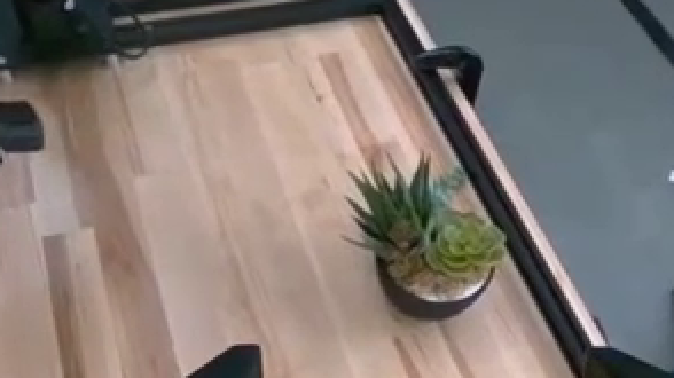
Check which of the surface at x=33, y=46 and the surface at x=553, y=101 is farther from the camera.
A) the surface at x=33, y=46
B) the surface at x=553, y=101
B)
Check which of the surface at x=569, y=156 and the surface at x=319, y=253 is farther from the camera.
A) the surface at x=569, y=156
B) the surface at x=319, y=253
A)
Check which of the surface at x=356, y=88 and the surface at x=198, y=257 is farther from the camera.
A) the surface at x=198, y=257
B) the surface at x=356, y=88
B)
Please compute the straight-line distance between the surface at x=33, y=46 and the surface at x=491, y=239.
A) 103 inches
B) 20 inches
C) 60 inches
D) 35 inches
B)
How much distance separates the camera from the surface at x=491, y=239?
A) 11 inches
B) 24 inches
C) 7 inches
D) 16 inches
B)
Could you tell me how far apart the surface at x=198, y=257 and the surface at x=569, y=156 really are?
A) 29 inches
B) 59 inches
B)
